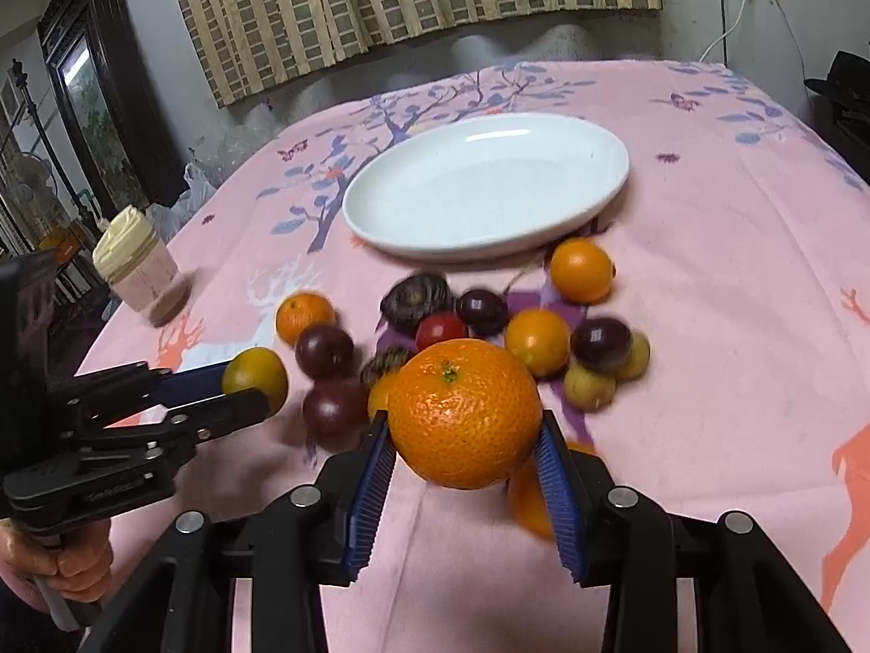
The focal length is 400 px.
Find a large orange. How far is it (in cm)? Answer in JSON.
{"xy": [465, 412], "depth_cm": 10.0}
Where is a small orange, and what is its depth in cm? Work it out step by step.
Pixel: (581, 268)
Edge pixels: (581, 238), (581, 303)
Size in the image = 303 - 238 = 65 px
Physical size ≈ 4.0 cm
Depth = focal length · physical size / size in the image = 400 · 4.0 / 65 = 24.6 cm
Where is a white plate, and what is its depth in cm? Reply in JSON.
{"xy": [476, 188], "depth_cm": 36.7}
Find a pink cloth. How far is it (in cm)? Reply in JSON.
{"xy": [741, 232], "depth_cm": 24.5}
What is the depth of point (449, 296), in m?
0.26
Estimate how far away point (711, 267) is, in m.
0.23
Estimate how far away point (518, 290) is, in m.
0.26
